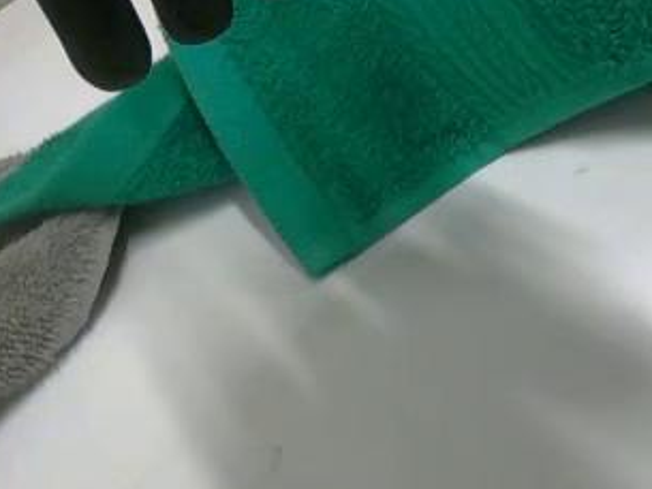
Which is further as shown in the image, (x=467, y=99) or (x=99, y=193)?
(x=99, y=193)

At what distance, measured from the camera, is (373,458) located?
180 millimetres

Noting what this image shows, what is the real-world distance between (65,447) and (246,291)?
0.204 feet

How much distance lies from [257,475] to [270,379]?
0.085ft

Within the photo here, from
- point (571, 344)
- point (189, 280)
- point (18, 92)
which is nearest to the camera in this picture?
point (571, 344)

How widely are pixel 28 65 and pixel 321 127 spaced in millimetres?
343

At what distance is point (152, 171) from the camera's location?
26.9 centimetres

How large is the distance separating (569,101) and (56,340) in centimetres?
16.2

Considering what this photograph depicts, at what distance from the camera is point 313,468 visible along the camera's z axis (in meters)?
0.186

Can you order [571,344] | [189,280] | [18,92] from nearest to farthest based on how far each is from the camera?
[571,344], [189,280], [18,92]

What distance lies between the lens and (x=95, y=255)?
10.53 inches

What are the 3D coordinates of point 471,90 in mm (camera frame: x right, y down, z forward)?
(39, -42, 221)

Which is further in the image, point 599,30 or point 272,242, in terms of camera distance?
point 272,242

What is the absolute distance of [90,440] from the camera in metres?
0.229

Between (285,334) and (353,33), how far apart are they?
0.082m

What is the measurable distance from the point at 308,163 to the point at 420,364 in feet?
0.216

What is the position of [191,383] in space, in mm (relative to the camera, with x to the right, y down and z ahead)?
(-35, 36, 225)

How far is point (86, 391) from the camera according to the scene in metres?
0.243

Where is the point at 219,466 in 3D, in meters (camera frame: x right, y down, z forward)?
(-0.024, 0.051, 0.200)

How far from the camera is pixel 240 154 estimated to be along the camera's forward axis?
0.227 m

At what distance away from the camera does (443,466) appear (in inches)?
6.71

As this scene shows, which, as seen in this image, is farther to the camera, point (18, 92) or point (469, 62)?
point (18, 92)

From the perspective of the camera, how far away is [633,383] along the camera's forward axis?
0.161 metres
